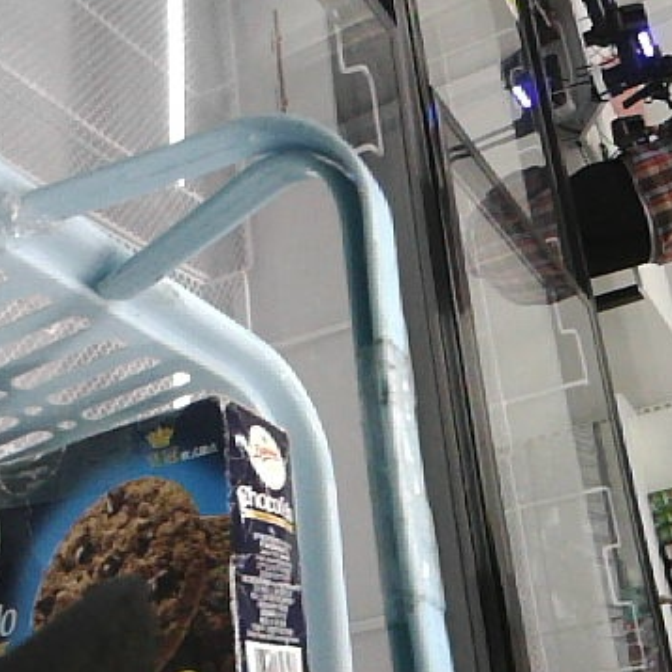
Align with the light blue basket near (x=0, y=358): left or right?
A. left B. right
A
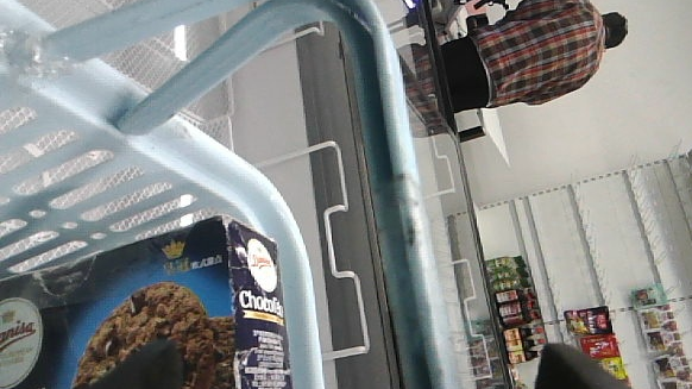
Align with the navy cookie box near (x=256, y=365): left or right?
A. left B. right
A
